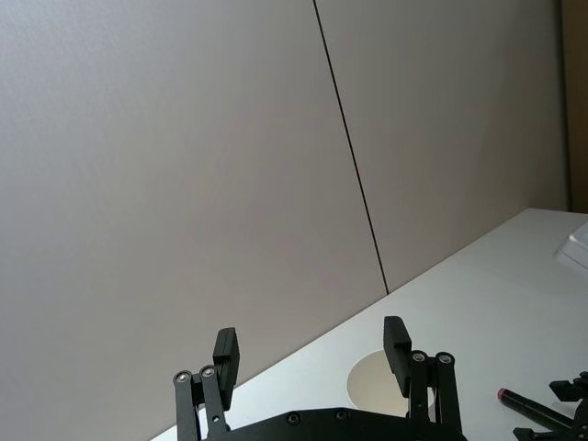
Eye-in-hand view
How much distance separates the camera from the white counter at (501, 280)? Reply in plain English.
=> About 59.8 centimeters from the camera.
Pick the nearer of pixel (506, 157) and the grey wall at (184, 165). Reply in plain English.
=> The grey wall at (184, 165) is closer to the camera.
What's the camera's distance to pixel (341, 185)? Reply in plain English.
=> Looks like 57.7 centimeters.
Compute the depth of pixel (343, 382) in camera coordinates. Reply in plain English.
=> Roughly 49.1 centimeters.
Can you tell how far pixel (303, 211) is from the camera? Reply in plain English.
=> It's roughly 55.3 centimeters from the lens.
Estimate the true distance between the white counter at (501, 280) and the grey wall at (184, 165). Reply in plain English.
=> About 53.2 centimeters, straight-line.
